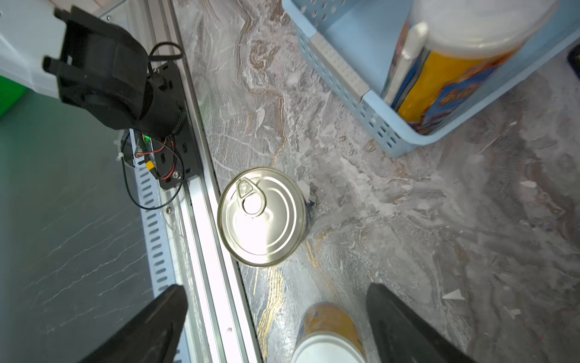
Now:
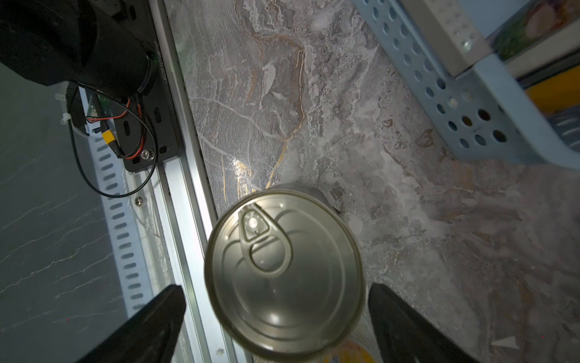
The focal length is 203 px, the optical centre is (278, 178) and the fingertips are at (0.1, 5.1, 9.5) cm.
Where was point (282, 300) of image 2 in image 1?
[262, 230]
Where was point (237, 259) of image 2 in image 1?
[235, 210]
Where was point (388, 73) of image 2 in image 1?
[339, 106]
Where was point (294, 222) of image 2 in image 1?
[266, 184]
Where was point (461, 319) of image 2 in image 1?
[416, 279]
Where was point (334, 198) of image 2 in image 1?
[310, 194]
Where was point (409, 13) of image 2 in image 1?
[330, 70]
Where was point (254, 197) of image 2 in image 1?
[245, 173]
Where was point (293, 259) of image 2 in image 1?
[266, 204]
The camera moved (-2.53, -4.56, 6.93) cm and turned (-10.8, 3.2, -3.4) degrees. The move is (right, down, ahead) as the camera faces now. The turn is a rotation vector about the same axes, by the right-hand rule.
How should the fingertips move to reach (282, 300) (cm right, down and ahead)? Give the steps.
In image 1: (262, 230)
Lens distortion: small
Without the rotation = (262, 230) rotated by (10.8, -3.2, 3.4) degrees = (249, 190)
Shift in y = 190 - 300 = -110 px
Pixels from centre = 190 - 178 = 12 px
Depth = (focal length * move down - pixels from centre * move ahead) / shift = (203 * (-4.56) - 12 * 6.93) / (-110) = (-925.68 - 83.16) / (-110) = -1008.84 / (-110) = 9.2 cm
Right of the camera: about 0.2 cm
Down from the camera: about 5.1 cm
From the fingertips = (right, down, depth) - fingertips = (0.2, 5.1, 9.2) - (0.1, 5.1, 9.5) = (0.1, 0.0, -0.3) cm
Is that point where the fingertips would close? yes
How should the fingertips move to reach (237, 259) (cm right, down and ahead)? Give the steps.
In image 1: (235, 210)
Lens distortion: small
Without the rotation = (235, 210) rotated by (10.8, -3.2, 3.4) degrees = (223, 169)
Shift in y = 169 - 259 = -90 px
Pixels from centre = 169 - 178 = -9 px
Depth = (focal length * move down - pixels from centre * move ahead) / shift = (203 * (-4.56) - (-9) * 6.93) / (-90) = (-925.68 - (-62.37)) / (-90) = -863.31 / (-90) = 9.6 cm
Right of the camera: about -1.9 cm
Down from the camera: about 3.5 cm
From the fingertips = (right, down, depth) - fingertips = (-1.9, 3.5, 9.6) - (0.1, 5.1, 9.5) = (-2.0, -1.6, 0.1) cm
Is that point where the fingertips would close? maybe
